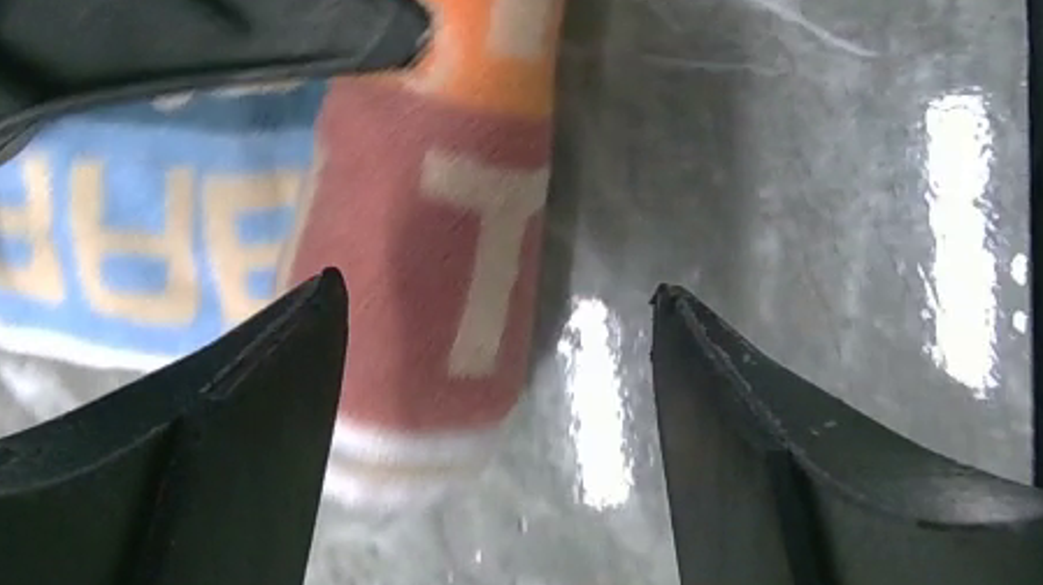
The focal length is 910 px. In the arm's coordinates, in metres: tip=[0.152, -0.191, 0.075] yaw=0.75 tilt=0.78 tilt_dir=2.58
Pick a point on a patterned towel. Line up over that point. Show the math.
Patterned towel: at (142, 228)
Going straight down, the gripper lands at: (580, 234)
Offset right in the picture ≈ -0.113 m
Offset up in the picture ≈ -0.004 m
Picture right, in the arm's axes = (cos(yaw), sin(yaw)) = (cos(0.75), sin(0.75)) = (0.732, 0.682)
Picture up, in the arm's axes = (-sin(yaw), cos(yaw)) = (-0.682, 0.732)
Move = offset right × picture right + offset up × picture up = -0.113 × (0.732, 0.682) + (-0.004) × (-0.682, 0.732) = (-0.080, -0.080) m
New position = tip + move = (0.152, -0.191) + (-0.080, -0.080) = (0.072, -0.271) m
Distance to move = √((-0.080)² + (-0.080)²) = 0.113 m
Already lined up (within 0.02 m)? 0.113 ≥ 0.02, so no
